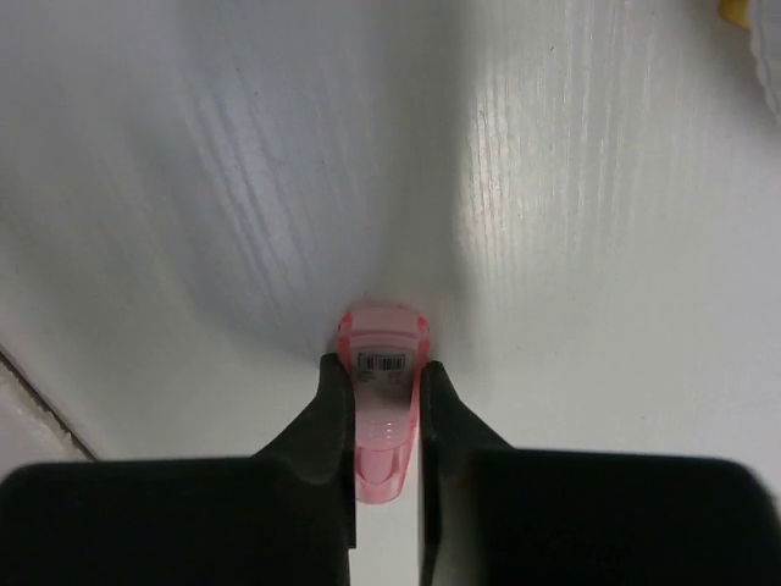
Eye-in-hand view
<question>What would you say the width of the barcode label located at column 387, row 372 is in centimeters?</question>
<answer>About 1.7 centimeters</answer>
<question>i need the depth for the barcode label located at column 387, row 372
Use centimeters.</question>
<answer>About 13.4 centimeters</answer>
